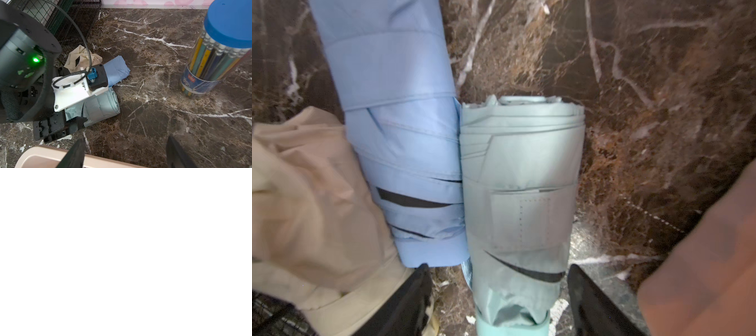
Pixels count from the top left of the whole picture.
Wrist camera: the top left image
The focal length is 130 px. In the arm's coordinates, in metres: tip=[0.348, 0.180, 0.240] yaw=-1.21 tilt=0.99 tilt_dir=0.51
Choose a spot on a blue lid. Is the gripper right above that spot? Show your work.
Blue lid: pixel (244, 17)
Spot straight below the gripper: (143, 149)
Offset right in the image ≈ 0.130 m
Offset up in the image ≈ 0.115 m
Image right, in the arm's axes = (cos(yaw), sin(yaw)) = (cos(-1.21), sin(-1.21)) = (0.353, -0.936)
Image up, in the arm's axes = (-sin(yaw), cos(yaw)) = (0.936, 0.353)
Move = offset right × image right + offset up × image up = 0.130 × (0.353, -0.936) + 0.115 × (0.936, 0.353) = (0.154, -0.081) m
New position = tip + move = (0.348, 0.180) + (0.154, -0.081) = (0.502, 0.099) m
Distance to move = √(0.154² + (-0.081)²) = 0.174 m
Lined up (within 0.02 m)? 0.174 ≥ 0.02, so no
